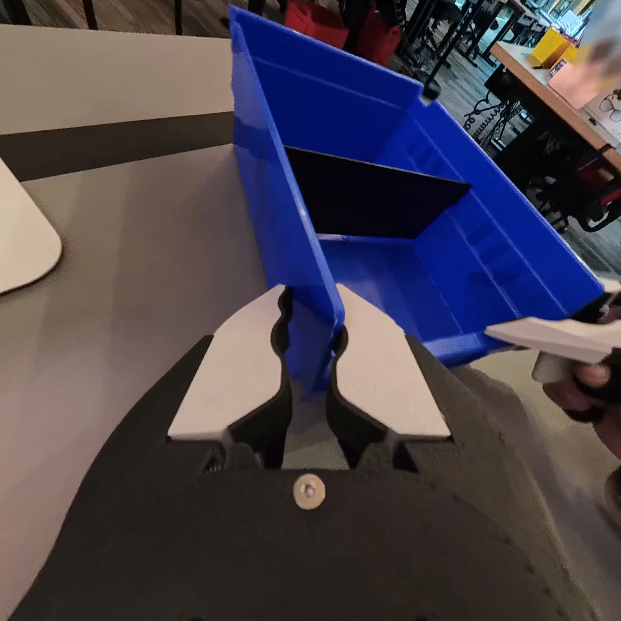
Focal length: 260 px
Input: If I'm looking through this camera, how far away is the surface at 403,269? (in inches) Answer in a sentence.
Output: Measured from the camera, the surface at 403,269 is 11.0 inches away.
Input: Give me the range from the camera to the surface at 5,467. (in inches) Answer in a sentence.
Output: The surface at 5,467 has a depth from the camera of 5.0 inches.
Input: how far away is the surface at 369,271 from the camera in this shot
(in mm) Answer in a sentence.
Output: From the viewpoint of this photo, the surface at 369,271 is 260 millimeters away.
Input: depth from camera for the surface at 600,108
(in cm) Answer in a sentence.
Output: From where the picture was taken, the surface at 600,108 is about 115.5 centimeters away.
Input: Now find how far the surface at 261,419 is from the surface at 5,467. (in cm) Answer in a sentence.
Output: A straight line from the surface at 5,467 to the surface at 261,419 would be 15.8 centimeters long.
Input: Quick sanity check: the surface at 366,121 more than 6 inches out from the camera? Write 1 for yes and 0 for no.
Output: 1
